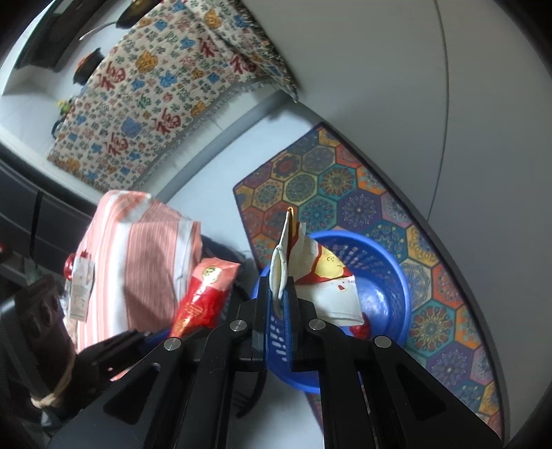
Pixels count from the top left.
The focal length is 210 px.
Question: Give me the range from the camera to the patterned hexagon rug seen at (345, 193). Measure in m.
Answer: 0.598 metres

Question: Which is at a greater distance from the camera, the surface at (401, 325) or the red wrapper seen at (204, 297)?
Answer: the surface at (401, 325)

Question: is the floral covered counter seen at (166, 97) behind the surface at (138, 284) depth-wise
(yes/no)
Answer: yes

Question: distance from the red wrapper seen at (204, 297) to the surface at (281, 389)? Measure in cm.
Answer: 48.6 centimetres

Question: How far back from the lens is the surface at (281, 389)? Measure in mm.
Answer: 435 millimetres

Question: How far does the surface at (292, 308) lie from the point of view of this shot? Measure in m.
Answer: 0.084 metres

